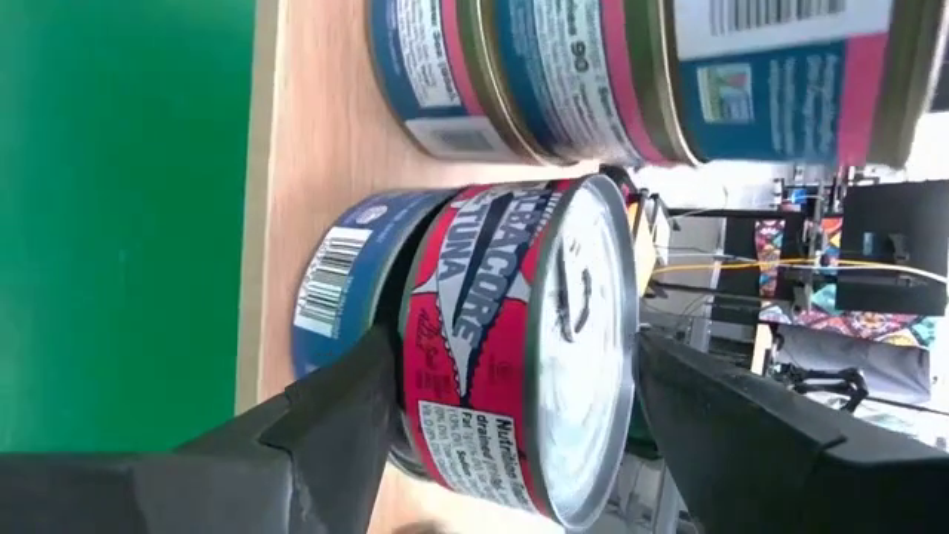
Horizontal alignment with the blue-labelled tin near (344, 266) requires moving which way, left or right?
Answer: I'm going with left.
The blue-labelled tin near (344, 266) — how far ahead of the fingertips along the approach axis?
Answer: Something like 1.5 cm.
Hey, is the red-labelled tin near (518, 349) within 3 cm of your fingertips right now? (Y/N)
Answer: Y.
